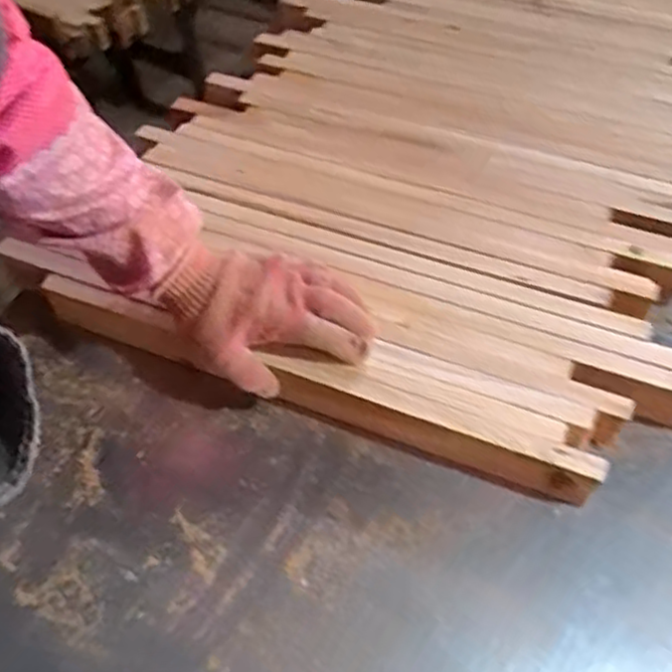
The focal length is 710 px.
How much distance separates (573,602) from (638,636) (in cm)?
4.7

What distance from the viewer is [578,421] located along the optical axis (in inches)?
20.77

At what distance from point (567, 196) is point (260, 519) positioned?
0.41 meters

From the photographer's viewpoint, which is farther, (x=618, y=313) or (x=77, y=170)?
(x=618, y=313)

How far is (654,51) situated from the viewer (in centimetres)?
83.2

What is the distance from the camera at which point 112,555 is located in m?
0.53

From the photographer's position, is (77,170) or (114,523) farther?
(114,523)

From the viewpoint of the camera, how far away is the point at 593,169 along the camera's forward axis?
0.70 meters

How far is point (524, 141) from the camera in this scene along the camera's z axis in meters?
0.73

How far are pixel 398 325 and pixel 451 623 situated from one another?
0.754 feet

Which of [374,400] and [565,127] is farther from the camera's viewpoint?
[565,127]

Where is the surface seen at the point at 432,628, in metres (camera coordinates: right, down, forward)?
(0.068, 0.205, 0.498)

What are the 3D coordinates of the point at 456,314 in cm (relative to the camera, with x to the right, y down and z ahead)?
(10.1, -1.8, 59.2)

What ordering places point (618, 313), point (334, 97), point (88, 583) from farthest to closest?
point (334, 97) > point (618, 313) > point (88, 583)

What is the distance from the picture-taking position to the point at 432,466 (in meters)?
0.57

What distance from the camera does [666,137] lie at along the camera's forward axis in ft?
2.41

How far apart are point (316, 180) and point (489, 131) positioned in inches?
7.75

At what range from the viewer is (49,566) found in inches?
20.77

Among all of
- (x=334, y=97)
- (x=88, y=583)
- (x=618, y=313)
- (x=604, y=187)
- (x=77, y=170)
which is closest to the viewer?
(x=77, y=170)

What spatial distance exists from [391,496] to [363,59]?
1.764 ft

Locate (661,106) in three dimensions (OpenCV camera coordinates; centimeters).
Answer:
(35.7, -25.1, 77.9)

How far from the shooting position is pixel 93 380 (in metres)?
0.61

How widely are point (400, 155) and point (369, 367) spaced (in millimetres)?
267
